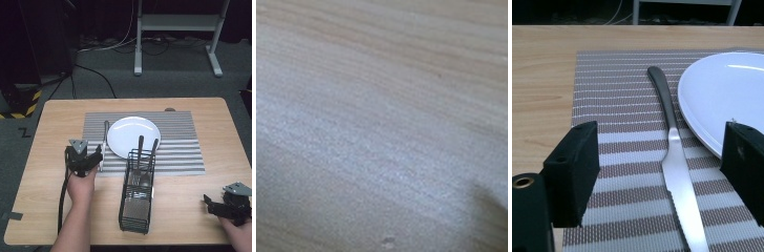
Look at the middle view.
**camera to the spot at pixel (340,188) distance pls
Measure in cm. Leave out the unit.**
11.1

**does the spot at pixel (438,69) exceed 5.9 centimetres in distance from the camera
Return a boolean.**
true

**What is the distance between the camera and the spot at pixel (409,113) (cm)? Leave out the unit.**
12.5

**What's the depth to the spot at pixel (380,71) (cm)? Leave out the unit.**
13.1

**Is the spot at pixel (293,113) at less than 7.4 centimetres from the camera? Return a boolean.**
false

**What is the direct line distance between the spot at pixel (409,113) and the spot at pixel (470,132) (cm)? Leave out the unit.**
1.9

